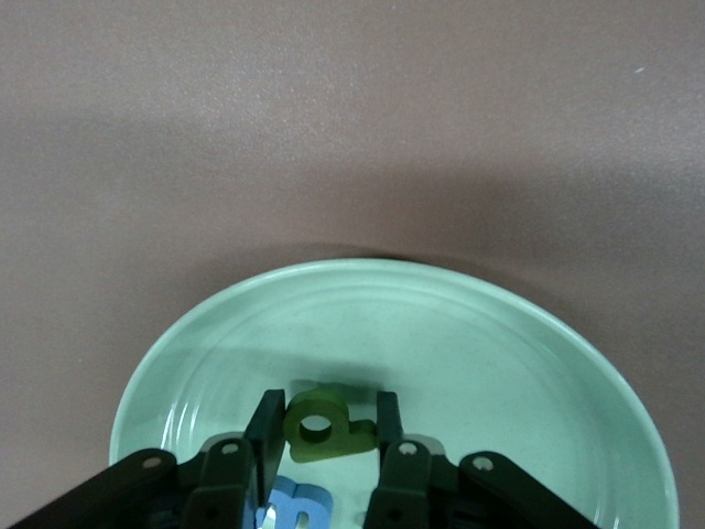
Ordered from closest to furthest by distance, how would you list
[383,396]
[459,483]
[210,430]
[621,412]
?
[459,483] → [621,412] → [383,396] → [210,430]

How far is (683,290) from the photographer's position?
0.146 m

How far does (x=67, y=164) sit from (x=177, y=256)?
5.4cm

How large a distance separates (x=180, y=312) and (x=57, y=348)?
62 mm

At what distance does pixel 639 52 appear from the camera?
130mm

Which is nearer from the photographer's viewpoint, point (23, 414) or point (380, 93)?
point (380, 93)

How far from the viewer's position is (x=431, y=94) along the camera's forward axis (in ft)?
0.458

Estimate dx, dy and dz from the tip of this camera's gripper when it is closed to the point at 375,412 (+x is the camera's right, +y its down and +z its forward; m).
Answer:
(0.018, -0.006, 0.003)

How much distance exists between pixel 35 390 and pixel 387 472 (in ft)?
0.572

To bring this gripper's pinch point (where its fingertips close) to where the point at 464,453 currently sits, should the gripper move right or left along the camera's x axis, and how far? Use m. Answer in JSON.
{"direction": "right", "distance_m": 0.053}

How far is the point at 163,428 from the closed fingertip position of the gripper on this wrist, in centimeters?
6.7

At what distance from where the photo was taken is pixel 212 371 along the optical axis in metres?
0.168

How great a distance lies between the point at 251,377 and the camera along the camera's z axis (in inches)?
6.65

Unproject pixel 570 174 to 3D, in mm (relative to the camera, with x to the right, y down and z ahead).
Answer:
(71, -31, 141)

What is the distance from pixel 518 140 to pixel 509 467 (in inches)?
3.91

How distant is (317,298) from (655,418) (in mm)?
134

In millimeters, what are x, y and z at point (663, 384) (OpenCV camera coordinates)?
(113, 42, 155)

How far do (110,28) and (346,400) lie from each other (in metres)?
0.159

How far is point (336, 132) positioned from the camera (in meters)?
0.146

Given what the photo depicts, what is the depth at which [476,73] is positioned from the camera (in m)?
0.137

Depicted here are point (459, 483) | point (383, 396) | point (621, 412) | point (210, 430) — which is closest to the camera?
point (459, 483)

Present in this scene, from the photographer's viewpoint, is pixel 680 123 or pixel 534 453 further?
pixel 534 453

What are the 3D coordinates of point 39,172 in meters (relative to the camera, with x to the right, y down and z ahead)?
(-0.122, -0.037, 0.163)

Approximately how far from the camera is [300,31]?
140 mm

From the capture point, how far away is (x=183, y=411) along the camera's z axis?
0.172 meters

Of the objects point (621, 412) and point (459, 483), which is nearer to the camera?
point (459, 483)

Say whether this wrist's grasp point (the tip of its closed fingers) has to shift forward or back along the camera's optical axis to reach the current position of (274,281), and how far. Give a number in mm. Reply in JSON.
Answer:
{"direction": "back", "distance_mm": 30}
